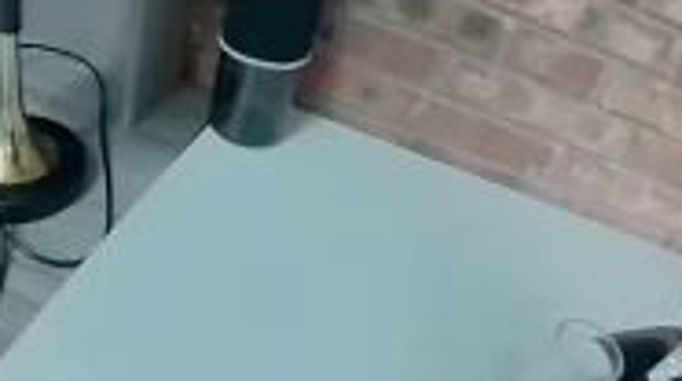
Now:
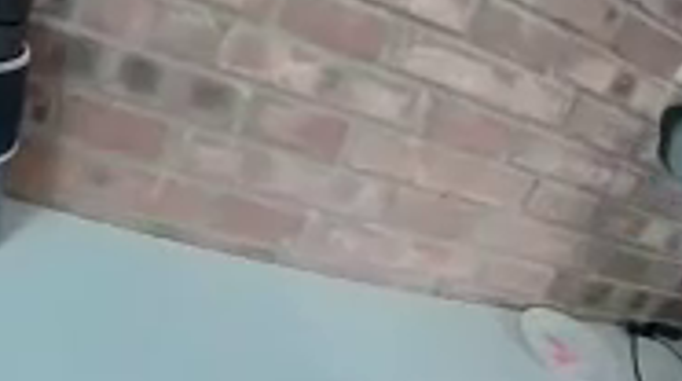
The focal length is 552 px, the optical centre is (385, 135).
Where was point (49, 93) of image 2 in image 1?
[335, 16]
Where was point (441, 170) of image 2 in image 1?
out of view
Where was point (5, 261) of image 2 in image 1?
[287, 155]
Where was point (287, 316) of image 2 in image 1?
[525, 238]
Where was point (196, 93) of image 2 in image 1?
[465, 23]
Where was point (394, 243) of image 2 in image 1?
[632, 187]
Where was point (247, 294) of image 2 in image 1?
[491, 213]
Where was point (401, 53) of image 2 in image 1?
out of view
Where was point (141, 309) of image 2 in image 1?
[398, 210]
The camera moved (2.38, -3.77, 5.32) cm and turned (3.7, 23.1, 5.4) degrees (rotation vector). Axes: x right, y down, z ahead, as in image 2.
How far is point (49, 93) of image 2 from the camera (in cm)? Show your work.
In image 1: (335, 16)
Lens distortion: too large to triangulate
Depth ≈ 48.9 cm
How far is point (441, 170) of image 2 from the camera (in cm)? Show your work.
In image 1: out of view, so can't triangulate
Depth ≈ 63.5 cm
